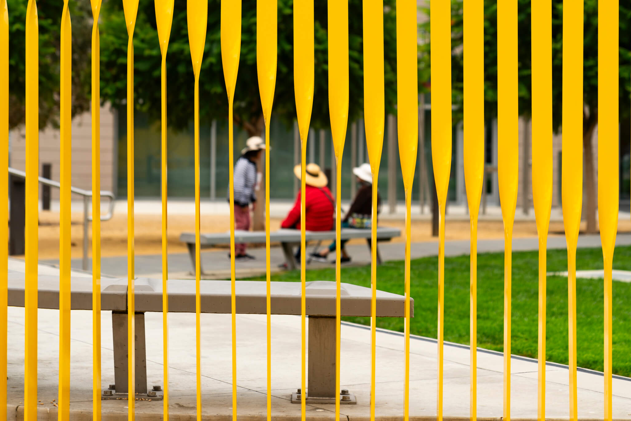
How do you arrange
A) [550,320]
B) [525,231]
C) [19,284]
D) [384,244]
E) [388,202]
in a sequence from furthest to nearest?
1. [388,202]
2. [525,231]
3. [384,244]
4. [550,320]
5. [19,284]

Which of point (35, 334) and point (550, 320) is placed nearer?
point (35, 334)

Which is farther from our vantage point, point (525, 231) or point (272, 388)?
point (525, 231)

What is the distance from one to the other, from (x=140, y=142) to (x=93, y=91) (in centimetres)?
5936

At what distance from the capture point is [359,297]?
673 centimetres

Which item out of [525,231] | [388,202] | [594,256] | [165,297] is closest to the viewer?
[165,297]

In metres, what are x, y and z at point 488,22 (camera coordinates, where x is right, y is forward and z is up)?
(2.95, 29.98, 3.20)

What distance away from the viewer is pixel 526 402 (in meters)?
7.05

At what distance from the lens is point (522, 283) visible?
17989 mm

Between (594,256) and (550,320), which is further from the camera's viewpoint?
(594,256)

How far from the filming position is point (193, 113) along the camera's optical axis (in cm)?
2819

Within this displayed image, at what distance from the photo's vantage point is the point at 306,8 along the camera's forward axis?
469 centimetres

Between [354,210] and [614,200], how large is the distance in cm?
1828

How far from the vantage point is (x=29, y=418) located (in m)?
4.74

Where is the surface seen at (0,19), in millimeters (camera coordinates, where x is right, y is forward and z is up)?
(-836, 4667, 505)

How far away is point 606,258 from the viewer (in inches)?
188

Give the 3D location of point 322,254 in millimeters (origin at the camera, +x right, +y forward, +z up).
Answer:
(89, 23036, -571)

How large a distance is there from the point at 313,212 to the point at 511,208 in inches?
649

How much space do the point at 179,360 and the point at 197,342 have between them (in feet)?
14.9

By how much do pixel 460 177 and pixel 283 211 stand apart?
31.7 ft

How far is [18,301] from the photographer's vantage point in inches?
266

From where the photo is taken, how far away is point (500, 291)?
16945 millimetres

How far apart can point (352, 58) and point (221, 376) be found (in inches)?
725
